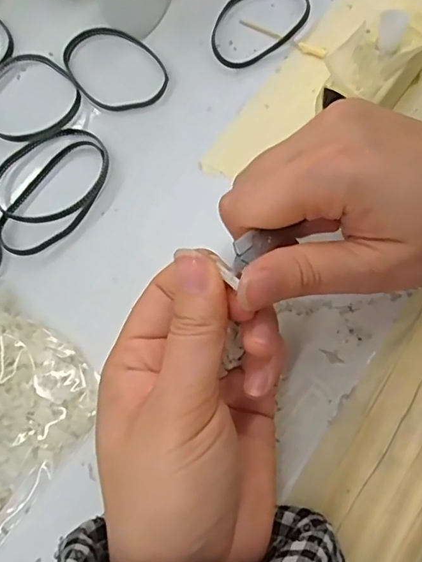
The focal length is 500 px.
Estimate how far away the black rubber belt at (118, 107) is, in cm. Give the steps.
Edges: (65, 70), (167, 70)
Physical size ≈ 6.1 cm
Size in the image = 167 − 65 = 102 px
Distance from the camera = focal length × physical size ÷ size in the image = 500 × 6.1 ÷ 102 = 29.9 cm
